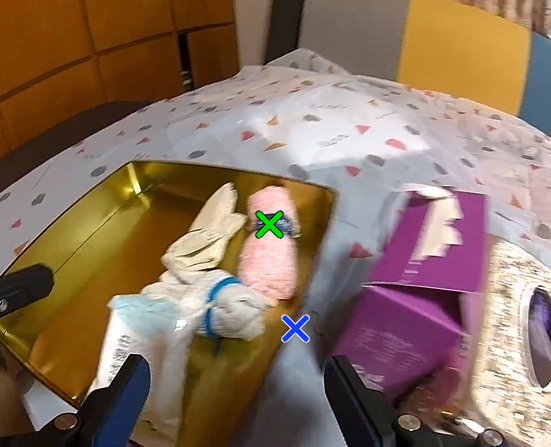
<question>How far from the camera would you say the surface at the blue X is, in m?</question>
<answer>approximately 0.255 m</answer>
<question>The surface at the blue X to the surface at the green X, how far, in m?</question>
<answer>approximately 0.097 m</answer>
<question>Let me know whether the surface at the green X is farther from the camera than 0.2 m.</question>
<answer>yes</answer>
